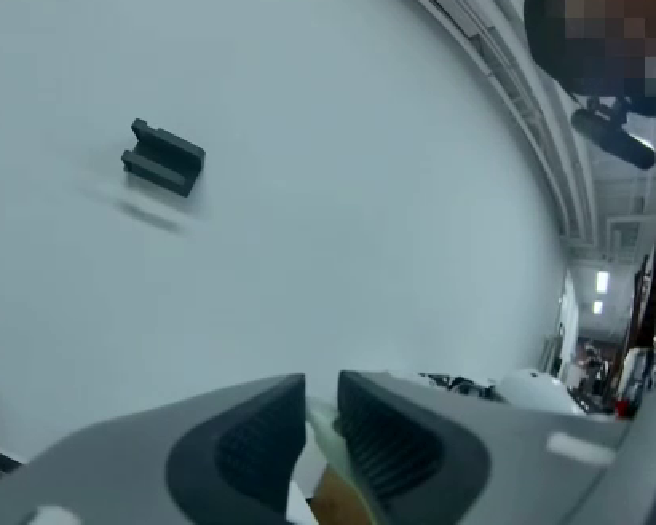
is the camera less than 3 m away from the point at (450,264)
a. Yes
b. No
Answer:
a
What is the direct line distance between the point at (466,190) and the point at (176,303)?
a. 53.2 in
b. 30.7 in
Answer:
a
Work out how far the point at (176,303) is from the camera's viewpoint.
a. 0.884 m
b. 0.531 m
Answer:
b
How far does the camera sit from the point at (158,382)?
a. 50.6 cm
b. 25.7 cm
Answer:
a
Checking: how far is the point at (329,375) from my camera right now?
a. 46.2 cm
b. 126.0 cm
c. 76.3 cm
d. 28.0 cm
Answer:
c
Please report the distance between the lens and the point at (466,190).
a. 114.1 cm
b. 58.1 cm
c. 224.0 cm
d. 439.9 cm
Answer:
a
